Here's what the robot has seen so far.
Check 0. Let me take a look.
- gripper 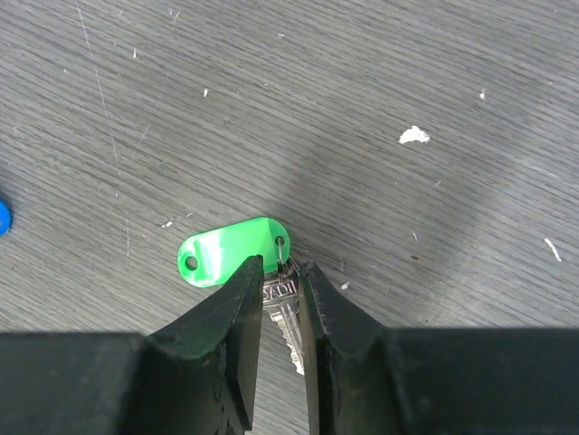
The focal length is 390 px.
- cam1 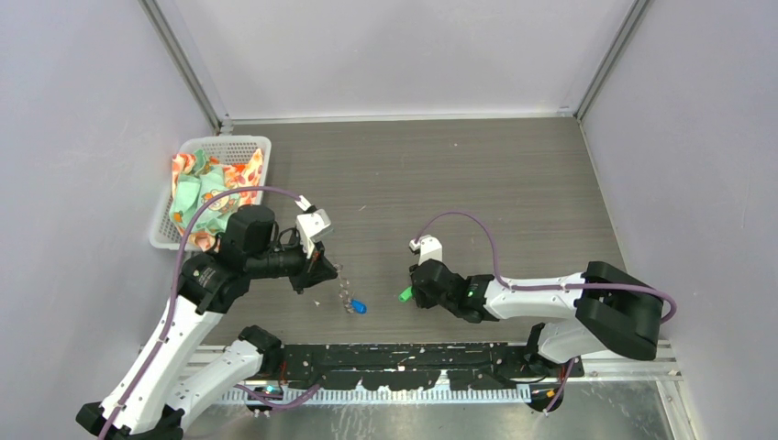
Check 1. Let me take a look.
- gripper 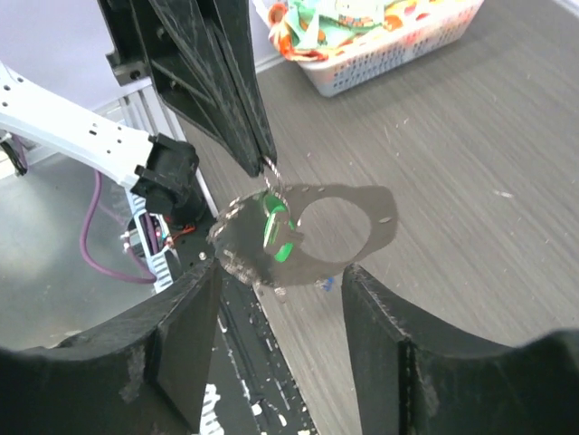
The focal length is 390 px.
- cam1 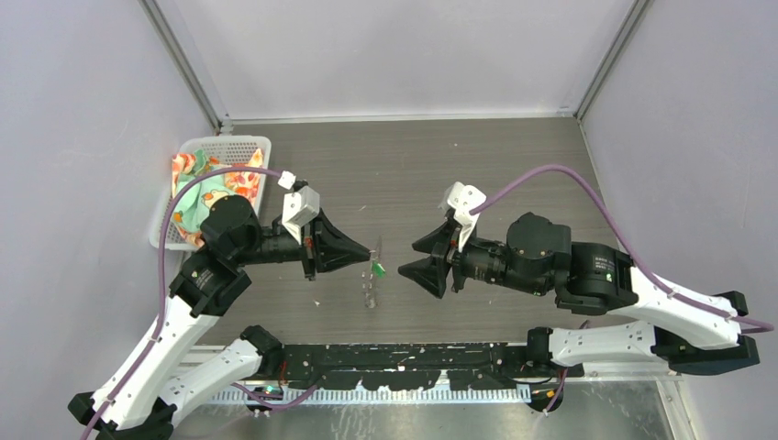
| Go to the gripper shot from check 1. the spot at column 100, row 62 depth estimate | 68.9 cm |
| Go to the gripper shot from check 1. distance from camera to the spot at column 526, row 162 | 56.7 cm |
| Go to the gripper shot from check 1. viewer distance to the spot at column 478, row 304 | 48.8 cm |
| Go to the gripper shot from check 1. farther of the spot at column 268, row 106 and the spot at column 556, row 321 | the spot at column 268, row 106 |
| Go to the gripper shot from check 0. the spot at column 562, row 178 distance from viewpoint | 13.9 cm |
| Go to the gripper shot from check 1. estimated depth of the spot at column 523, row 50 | 66.6 cm |
